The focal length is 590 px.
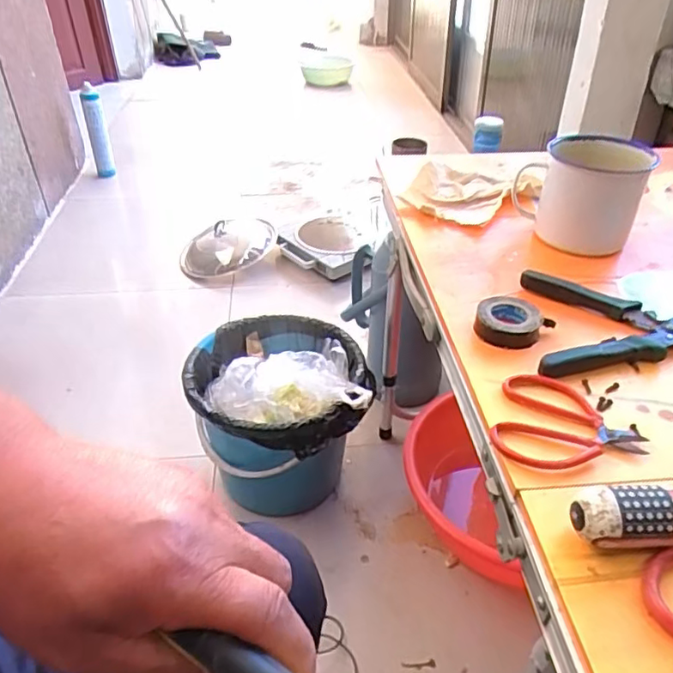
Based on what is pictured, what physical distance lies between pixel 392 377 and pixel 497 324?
548mm

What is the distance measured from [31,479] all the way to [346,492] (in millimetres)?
847

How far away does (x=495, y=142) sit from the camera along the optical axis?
1096 mm

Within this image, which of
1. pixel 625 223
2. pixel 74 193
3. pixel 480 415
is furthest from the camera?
pixel 74 193

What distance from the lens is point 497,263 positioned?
0.605 m

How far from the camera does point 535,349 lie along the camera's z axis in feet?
1.623

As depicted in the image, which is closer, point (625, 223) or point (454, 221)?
point (625, 223)

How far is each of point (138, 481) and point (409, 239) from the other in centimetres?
48.4

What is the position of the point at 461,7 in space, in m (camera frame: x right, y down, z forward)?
(0.387, -1.020, 1.822)

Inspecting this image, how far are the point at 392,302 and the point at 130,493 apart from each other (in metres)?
0.744

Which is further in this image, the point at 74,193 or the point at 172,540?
the point at 74,193

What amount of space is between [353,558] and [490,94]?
5.364ft

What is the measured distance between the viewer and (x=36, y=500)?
20.8 centimetres

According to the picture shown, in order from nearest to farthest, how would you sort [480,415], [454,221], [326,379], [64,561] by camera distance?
[64,561]
[480,415]
[454,221]
[326,379]

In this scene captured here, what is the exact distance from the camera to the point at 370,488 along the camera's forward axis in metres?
1.037

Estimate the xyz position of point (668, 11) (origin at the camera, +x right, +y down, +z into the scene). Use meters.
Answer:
(0.499, -0.489, 0.885)

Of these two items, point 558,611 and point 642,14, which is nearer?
point 558,611

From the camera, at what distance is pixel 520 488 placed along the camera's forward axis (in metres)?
0.377

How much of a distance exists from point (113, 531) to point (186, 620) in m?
0.040

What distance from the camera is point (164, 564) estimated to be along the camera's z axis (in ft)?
0.668

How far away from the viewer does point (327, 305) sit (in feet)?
5.033

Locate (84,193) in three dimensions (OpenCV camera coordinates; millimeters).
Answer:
(-872, -494, 2035)

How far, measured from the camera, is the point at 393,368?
102.0 cm
